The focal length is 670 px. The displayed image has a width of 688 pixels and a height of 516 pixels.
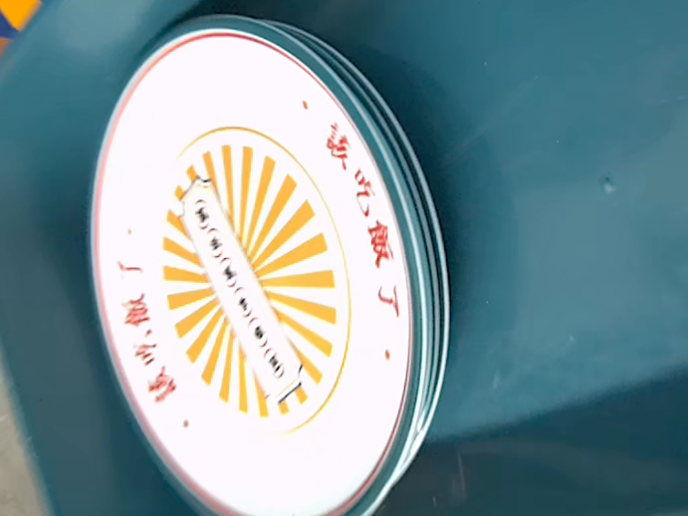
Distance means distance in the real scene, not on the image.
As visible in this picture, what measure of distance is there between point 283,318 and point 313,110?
0.246ft

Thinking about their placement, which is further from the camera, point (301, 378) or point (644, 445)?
point (301, 378)

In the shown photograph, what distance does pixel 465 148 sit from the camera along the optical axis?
221mm

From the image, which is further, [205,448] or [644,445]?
[205,448]

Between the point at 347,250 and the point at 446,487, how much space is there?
0.09m

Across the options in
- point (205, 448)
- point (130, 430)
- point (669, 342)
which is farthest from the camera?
point (130, 430)

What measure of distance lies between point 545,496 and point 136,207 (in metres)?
0.20

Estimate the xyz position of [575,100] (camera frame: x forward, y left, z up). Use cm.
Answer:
(19.4, -7.0, 4.5)

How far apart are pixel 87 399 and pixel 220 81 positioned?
0.15m

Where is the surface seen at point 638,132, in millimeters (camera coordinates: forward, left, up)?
(184, -85, 34)

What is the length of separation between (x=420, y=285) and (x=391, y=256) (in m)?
0.01

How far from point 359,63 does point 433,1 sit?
3.6cm

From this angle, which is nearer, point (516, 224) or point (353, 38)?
point (516, 224)

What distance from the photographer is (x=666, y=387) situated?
0.627 feet

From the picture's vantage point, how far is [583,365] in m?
0.21

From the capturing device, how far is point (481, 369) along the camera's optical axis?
0.23 metres

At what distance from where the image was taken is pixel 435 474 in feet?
0.83

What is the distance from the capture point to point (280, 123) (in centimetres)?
23.8

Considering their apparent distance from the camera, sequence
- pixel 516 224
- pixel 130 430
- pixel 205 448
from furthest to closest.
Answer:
pixel 130 430 > pixel 205 448 > pixel 516 224

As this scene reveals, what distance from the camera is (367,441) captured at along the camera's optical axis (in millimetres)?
226

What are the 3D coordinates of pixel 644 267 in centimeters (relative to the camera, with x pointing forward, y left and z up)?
(18.9, -8.9, -0.2)

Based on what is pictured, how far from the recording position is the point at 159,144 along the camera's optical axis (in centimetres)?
28.4

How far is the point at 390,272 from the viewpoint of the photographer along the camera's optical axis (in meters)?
0.21
